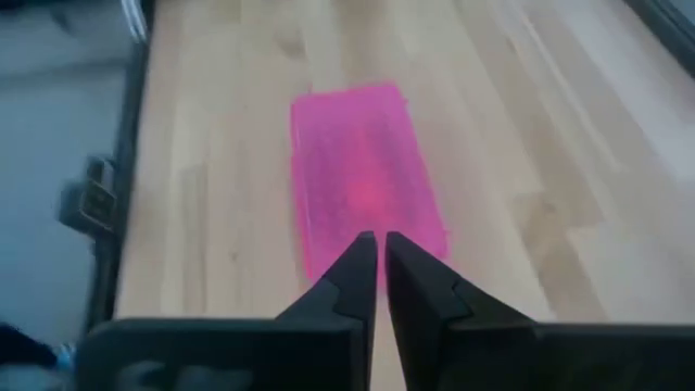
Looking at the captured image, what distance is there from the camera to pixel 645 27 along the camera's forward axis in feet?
1.584

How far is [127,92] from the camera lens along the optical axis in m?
0.497

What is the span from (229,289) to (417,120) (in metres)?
0.294

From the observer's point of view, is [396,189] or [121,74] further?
[121,74]

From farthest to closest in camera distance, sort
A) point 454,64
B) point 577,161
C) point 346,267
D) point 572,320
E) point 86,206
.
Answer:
point 454,64, point 577,161, point 86,206, point 572,320, point 346,267

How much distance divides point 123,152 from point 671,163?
65.3cm

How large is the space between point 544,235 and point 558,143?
121 millimetres

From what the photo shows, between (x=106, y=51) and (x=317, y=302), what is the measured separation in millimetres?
652

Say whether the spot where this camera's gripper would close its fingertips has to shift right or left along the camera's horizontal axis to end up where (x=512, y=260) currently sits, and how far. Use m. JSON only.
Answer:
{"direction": "right", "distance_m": 0.157}

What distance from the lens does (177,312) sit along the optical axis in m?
0.352

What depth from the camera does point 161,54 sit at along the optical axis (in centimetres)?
53.3

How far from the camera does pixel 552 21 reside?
50.2cm

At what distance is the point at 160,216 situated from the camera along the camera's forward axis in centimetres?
40.5

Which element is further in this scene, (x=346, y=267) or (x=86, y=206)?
(x=86, y=206)

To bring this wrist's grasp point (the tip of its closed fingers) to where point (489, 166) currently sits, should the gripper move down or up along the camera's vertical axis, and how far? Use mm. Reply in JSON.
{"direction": "up", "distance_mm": 50}

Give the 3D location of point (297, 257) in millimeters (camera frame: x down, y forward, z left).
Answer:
(67, 369, 50)

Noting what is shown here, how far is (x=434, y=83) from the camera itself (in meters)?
0.465

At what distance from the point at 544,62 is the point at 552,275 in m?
0.294

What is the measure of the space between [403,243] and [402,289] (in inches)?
0.61

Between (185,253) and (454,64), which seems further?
(454,64)

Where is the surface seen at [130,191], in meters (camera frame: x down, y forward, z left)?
(-0.003, 0.424, 0.260)

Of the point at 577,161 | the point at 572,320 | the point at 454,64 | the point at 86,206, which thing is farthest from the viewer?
the point at 454,64

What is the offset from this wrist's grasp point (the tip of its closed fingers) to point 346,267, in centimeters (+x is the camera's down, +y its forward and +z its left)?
(-0.2, -2.8, 1.0)

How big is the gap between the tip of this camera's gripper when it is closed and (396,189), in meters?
0.278

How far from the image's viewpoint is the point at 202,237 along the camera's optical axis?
389 mm

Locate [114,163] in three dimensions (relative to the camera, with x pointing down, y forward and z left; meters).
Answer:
(-0.039, 0.441, 0.292)

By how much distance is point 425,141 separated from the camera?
423 mm
